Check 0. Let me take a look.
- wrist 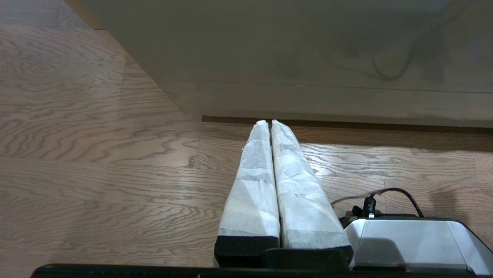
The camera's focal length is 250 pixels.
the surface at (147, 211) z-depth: 0.813 m
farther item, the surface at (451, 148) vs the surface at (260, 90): the surface at (451, 148)
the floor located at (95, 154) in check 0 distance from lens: 0.851 m
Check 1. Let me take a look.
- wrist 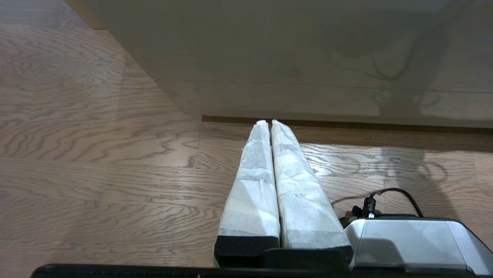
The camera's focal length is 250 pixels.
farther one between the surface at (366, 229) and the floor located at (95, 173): the floor located at (95, 173)
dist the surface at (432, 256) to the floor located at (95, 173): 0.957 m
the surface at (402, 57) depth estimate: 0.395 m
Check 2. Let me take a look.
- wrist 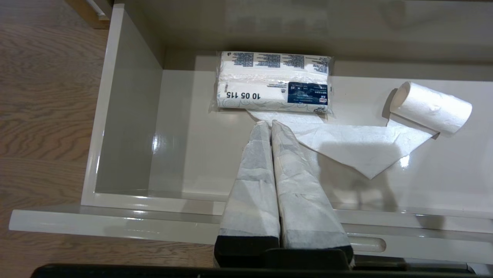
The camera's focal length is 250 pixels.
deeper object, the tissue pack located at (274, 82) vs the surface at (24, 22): the surface at (24, 22)
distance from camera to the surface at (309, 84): 0.425 m
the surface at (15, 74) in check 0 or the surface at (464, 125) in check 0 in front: the surface at (464, 125) in check 0
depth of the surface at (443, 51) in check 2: 0.432 m
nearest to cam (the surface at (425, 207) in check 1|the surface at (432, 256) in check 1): the surface at (432, 256) in check 1
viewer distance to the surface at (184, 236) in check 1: 0.795 m
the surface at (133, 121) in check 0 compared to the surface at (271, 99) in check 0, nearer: the surface at (271, 99) in check 0
